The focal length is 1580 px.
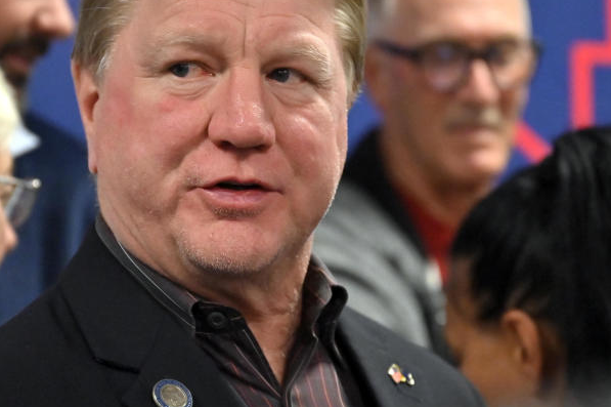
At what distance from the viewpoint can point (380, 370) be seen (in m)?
1.87

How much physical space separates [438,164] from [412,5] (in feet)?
1.20

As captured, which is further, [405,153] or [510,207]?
[405,153]

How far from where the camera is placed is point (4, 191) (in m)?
2.45

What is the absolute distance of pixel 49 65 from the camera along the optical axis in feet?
10.5

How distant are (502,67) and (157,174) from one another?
6.52 feet

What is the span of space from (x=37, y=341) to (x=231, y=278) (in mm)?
232

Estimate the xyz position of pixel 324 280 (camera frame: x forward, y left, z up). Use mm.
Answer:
(1879, -23, -91)

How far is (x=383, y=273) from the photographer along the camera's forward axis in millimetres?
3337

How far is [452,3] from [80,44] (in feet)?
5.99

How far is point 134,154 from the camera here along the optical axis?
70.1 inches

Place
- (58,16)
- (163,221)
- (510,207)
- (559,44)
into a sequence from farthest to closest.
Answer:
(559,44)
(58,16)
(510,207)
(163,221)

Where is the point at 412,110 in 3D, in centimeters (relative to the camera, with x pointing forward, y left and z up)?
(360, -24, 21)

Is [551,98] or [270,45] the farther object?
[551,98]

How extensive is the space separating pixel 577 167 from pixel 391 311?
96 centimetres

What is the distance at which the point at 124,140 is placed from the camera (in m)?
1.79

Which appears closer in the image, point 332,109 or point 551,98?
point 332,109

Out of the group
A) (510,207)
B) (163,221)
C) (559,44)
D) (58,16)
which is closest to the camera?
(163,221)

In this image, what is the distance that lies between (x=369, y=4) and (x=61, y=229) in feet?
3.27

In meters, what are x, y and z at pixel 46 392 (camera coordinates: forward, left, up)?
(1.58, 0.26, -0.19)

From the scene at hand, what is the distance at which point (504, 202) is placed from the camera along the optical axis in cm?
245

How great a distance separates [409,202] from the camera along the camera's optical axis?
3559 mm

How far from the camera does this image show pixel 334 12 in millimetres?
1841
